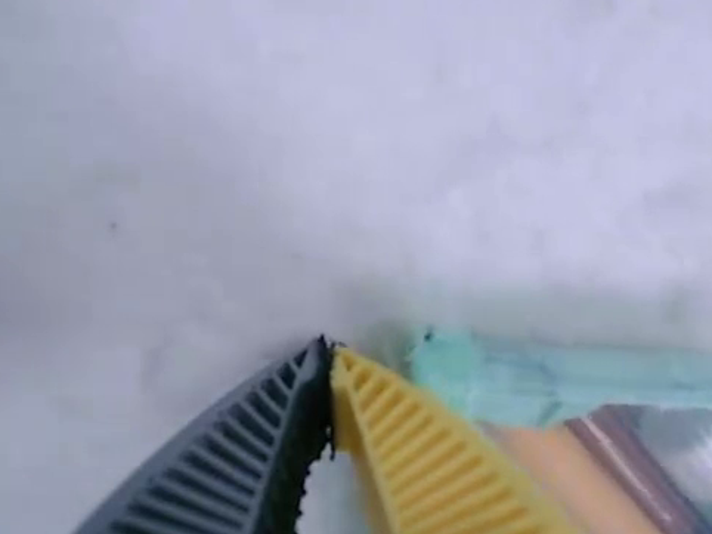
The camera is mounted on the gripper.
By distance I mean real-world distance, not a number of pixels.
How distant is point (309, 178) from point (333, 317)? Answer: roughly 3.0 cm
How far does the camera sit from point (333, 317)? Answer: roughly 14.1 cm
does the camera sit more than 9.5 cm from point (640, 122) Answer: yes
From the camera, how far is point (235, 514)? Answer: roughly 9.0 cm
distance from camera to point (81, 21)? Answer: roughly 12.0 cm
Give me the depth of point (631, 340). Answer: roughly 14.5 cm
